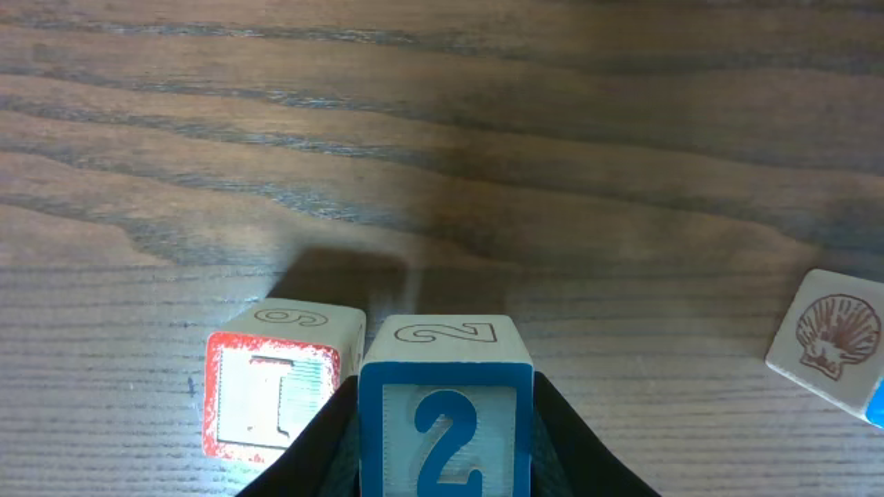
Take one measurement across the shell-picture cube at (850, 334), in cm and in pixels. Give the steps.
Real size ≈ 2.9 cm
Endpoints: (821, 397), (875, 282)
Apparent size = √((875 − 821)² + (397 − 282)²) = 127 px
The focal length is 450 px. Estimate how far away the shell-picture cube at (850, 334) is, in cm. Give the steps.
Depth = focal length × real size / apparent size = 450 × 2.9 / 127 = 10.3 cm
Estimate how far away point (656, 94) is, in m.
0.116
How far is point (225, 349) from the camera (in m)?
0.097
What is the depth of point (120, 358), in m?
0.130
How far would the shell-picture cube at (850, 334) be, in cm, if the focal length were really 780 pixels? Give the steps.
Depth = focal length × real size / apparent size = 780 × 2.9 / 127 = 17.8 cm
